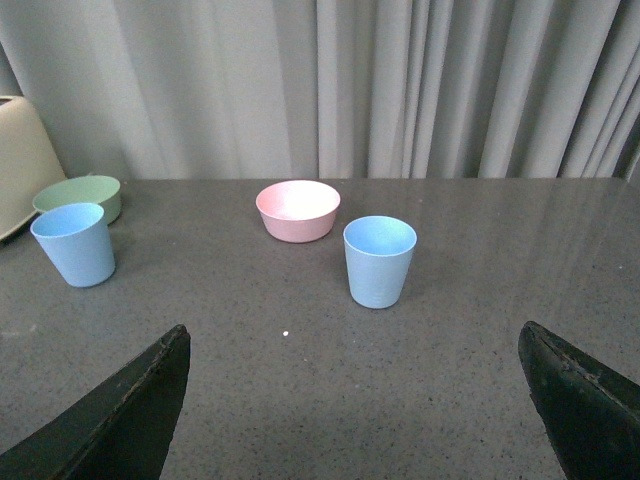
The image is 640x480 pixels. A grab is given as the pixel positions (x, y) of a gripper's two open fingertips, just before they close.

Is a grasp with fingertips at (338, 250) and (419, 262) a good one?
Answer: Yes

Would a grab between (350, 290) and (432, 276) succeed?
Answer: No

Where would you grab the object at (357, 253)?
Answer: [[337, 252], [419, 259]]

